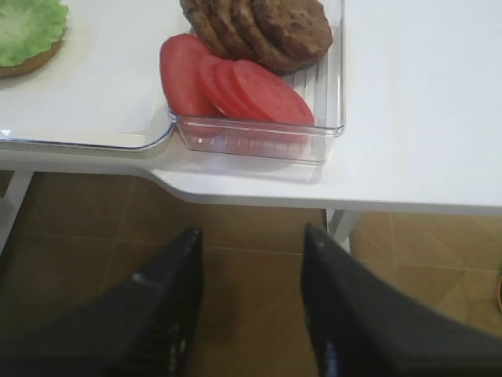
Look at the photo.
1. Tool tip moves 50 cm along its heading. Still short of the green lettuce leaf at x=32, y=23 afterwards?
No
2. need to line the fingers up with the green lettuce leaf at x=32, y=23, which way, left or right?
left
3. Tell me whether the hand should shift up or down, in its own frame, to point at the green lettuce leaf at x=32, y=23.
Up
